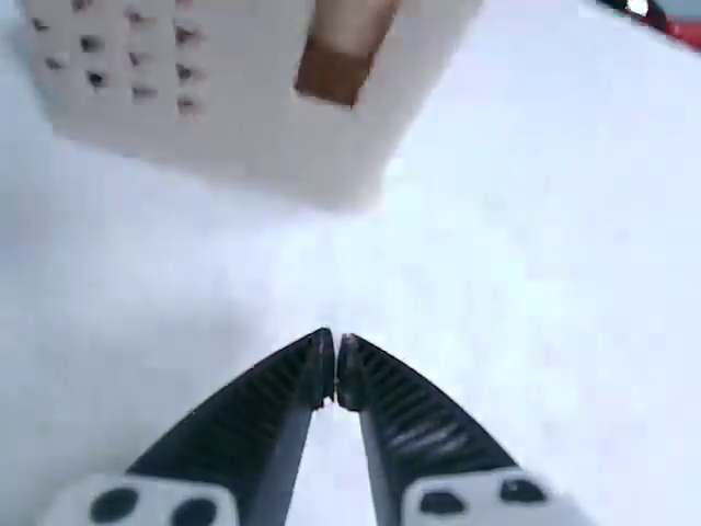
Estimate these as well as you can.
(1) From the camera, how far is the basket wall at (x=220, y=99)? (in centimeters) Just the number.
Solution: 17.4
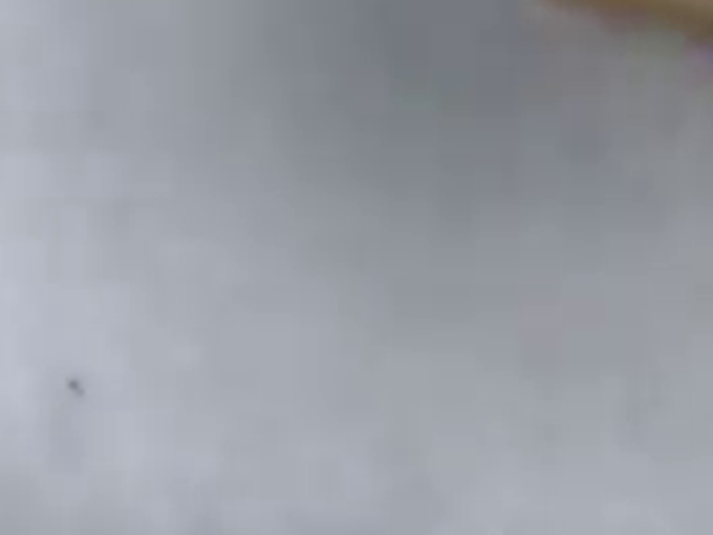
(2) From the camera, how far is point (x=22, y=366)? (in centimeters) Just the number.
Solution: 15.0
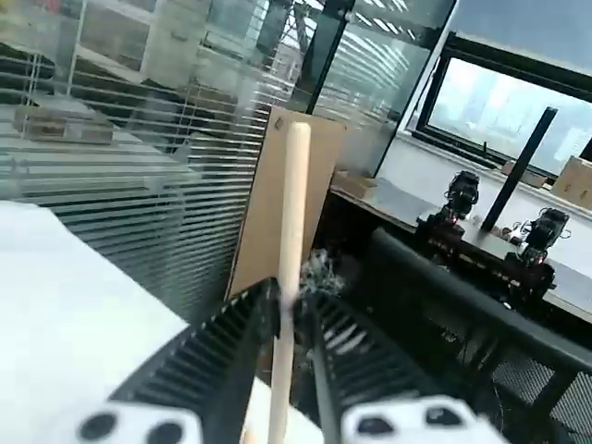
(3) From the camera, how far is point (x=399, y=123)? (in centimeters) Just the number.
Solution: 219.6
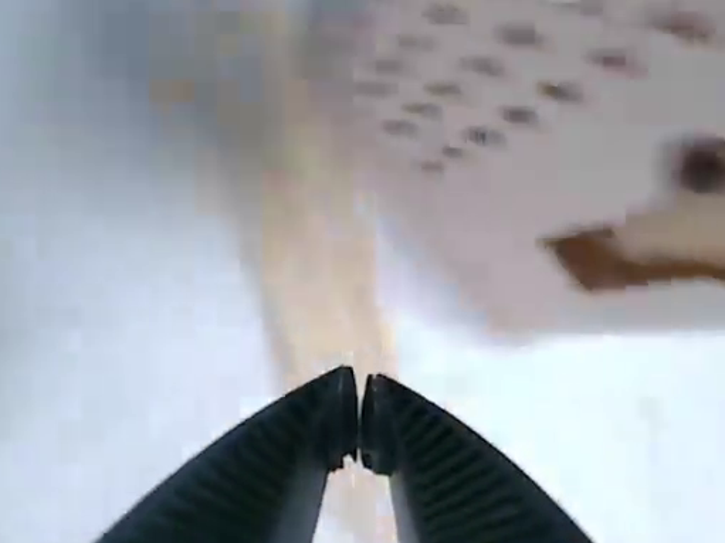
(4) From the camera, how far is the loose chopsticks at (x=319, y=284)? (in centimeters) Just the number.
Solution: 23.0
